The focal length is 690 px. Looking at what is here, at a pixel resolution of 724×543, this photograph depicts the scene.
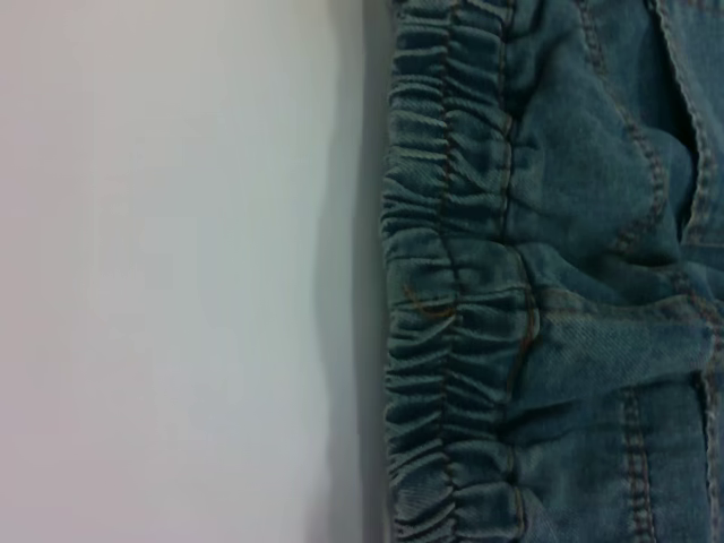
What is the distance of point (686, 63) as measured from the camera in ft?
0.939

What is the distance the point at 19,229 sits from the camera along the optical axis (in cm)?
16.1

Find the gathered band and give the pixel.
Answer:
[453,317]

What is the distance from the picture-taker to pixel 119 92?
17.8 centimetres

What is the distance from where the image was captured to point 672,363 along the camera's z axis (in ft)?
0.722

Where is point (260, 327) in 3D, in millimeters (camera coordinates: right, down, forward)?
(-26, 14, 188)

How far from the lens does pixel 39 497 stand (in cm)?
15.5

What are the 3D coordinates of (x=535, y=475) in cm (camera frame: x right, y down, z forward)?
(5.5, 6.2, 21.3)

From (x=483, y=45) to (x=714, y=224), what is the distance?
0.419 feet

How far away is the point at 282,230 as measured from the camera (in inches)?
7.69

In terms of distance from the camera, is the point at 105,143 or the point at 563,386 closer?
the point at 105,143

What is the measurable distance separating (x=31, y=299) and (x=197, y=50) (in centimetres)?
8.0

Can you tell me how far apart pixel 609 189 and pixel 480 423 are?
9.1cm

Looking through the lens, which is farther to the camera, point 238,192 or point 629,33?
point 629,33

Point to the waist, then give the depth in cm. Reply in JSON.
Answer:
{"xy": [447, 283], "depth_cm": 20.3}

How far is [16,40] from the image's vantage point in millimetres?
168

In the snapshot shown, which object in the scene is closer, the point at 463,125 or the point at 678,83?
the point at 463,125

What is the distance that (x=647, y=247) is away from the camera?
25.6 cm

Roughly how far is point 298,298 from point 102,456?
0.064 m
